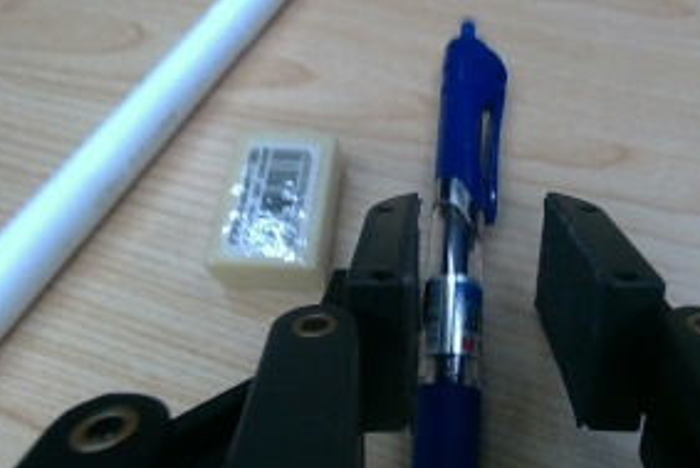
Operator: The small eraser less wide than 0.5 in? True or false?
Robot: False
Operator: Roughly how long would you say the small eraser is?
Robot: 1.3 in
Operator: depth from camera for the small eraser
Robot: 4.2 in
